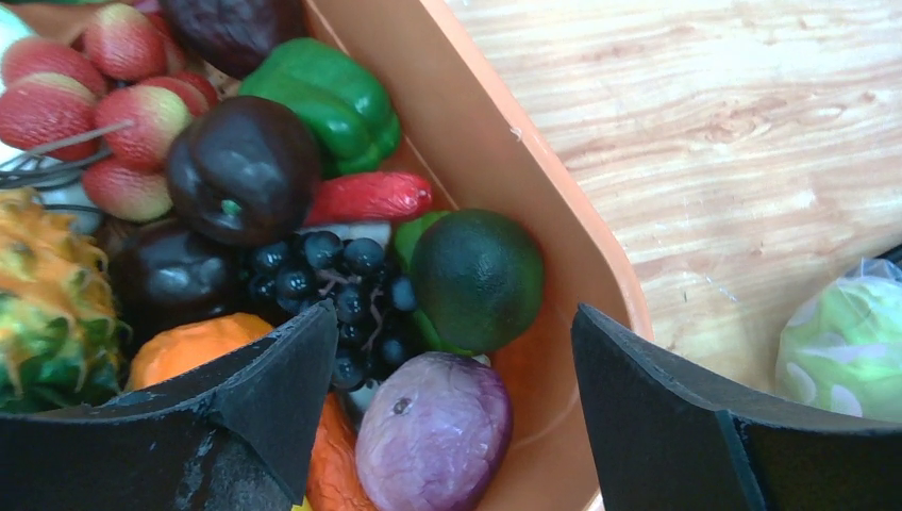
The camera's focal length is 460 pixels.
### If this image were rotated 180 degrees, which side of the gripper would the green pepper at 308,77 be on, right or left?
Right.

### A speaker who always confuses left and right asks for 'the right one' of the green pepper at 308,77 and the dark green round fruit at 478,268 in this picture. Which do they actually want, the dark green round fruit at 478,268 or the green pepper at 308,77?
The green pepper.

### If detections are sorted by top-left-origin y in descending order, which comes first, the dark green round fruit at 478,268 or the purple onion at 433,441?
The purple onion.

